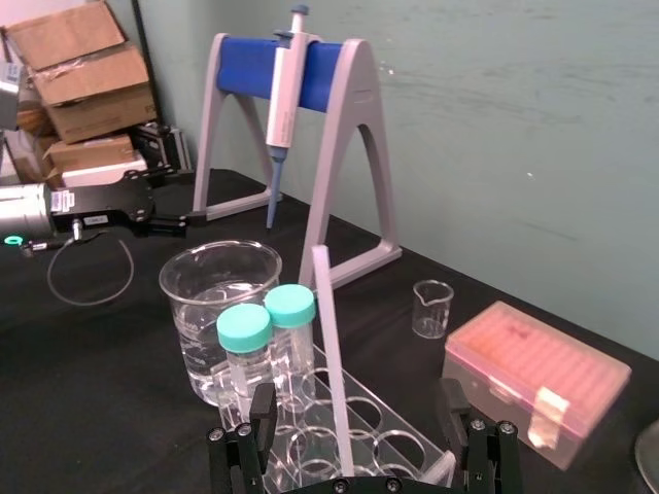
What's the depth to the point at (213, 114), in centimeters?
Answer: 60.3 cm
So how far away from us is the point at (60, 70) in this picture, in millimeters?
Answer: 1461 mm
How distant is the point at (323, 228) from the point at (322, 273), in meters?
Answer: 0.269 m
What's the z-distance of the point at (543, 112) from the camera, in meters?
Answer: 0.629 m
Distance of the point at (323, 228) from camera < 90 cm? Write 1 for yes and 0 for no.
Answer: 1
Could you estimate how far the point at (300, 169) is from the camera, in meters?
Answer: 1.143 m
